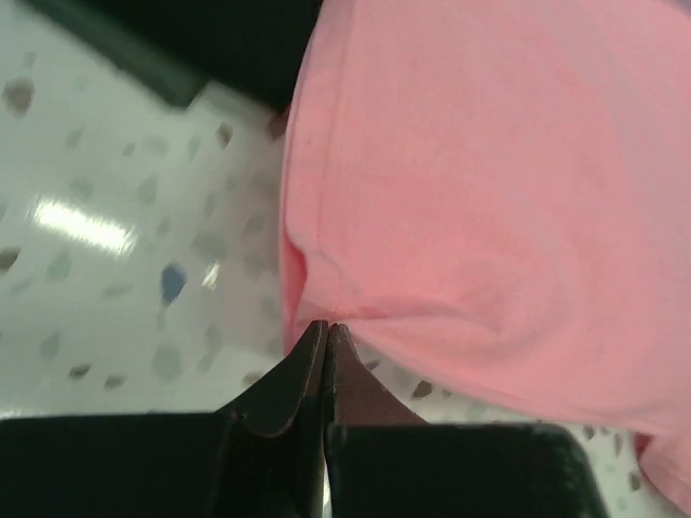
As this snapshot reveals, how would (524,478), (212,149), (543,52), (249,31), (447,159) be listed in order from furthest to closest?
(543,52), (447,159), (212,149), (249,31), (524,478)

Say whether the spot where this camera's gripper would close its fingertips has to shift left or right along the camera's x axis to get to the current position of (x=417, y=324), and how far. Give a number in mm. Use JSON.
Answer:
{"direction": "right", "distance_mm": 43}

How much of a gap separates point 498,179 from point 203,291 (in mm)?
200

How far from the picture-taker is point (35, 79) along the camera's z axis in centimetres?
20.9

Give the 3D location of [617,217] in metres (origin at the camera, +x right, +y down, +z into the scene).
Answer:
(0.208, -0.035, 0.327)

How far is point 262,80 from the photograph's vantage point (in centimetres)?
21.9

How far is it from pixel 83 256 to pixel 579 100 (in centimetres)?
34.9

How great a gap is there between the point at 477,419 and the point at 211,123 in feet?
0.888

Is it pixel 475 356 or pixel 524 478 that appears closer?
pixel 524 478

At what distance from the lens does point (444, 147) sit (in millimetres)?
267

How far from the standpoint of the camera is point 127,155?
0.224 metres

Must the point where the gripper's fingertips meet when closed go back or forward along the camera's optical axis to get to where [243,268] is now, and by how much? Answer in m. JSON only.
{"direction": "forward", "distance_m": 0.096}

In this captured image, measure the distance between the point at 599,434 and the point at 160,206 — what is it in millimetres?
393

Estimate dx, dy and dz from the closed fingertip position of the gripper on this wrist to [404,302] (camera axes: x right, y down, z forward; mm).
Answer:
(37, -2, 84)

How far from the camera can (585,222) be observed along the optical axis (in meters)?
0.314

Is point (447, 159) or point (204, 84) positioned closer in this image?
point (204, 84)

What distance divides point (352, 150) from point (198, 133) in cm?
9.0

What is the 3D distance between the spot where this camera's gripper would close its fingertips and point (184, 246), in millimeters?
123

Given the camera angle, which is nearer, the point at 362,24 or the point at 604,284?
the point at 362,24

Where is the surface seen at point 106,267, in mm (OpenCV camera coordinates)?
(-126, 2, 214)

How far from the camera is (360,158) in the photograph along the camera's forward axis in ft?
0.797

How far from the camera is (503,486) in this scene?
3.1 centimetres

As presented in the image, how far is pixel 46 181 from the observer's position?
0.678ft

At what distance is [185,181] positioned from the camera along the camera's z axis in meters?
0.235

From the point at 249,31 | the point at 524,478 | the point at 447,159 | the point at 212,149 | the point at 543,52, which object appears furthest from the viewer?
the point at 543,52

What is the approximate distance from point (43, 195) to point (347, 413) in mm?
210

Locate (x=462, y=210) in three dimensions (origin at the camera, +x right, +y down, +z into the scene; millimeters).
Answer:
(69, -32, 265)
